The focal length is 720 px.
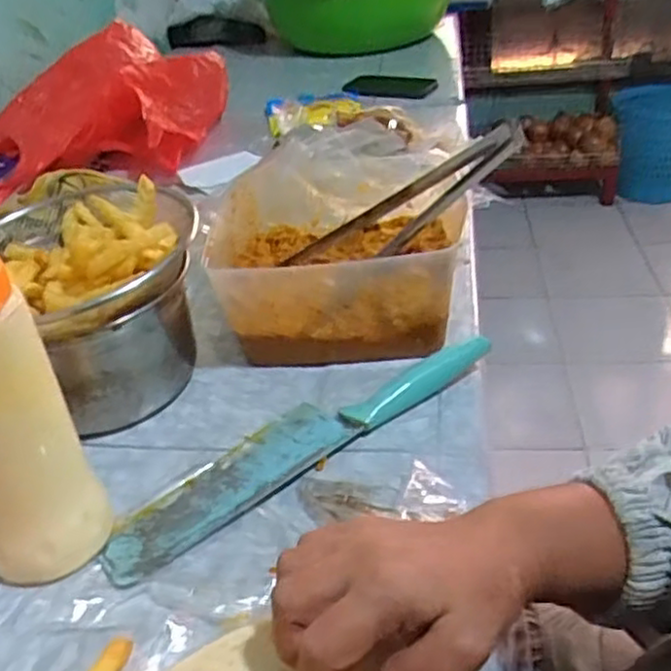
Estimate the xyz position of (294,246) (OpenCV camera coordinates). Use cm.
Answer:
(-3.9, -8.4, 67.3)

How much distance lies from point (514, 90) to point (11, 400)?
238.3 cm

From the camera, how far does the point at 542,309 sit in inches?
76.32

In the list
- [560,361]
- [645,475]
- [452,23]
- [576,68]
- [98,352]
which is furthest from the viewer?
[576,68]

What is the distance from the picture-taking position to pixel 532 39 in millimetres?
2270

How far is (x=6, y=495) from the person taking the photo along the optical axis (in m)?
0.399

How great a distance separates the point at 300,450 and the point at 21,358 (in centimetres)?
19.4

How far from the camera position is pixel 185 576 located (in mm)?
424

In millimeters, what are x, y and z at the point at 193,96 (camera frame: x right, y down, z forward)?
(-213, -356, 1063)

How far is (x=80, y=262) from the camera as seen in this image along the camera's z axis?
0.526m

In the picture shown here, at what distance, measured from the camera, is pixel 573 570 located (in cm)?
34.9

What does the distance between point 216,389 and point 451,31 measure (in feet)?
4.061

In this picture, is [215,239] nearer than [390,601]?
No

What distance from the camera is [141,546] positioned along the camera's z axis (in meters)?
0.445

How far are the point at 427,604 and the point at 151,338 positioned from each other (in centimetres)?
31.0

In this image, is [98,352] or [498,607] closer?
[498,607]

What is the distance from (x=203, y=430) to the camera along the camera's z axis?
1.754 ft

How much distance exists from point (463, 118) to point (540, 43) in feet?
4.790

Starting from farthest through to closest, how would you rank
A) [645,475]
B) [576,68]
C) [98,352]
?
[576,68], [98,352], [645,475]

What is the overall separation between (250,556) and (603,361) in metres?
1.557

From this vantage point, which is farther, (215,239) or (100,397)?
(215,239)

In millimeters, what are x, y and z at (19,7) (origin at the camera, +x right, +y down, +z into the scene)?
(-461, -479, 1032)

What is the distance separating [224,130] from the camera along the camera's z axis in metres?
1.078
